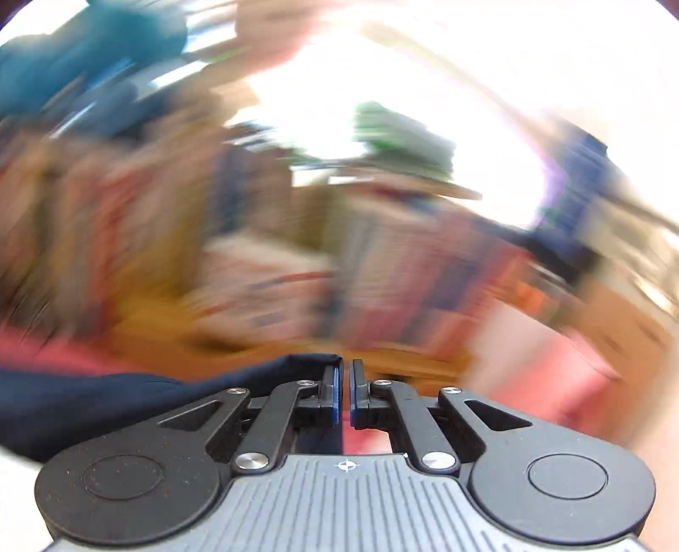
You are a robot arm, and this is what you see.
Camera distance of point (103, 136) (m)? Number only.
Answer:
0.236
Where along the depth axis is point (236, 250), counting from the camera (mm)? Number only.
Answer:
337
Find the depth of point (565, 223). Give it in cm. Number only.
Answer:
39.0
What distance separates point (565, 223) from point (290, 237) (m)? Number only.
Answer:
0.397
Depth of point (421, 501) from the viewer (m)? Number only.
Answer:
0.046
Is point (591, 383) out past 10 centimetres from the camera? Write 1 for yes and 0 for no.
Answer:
1
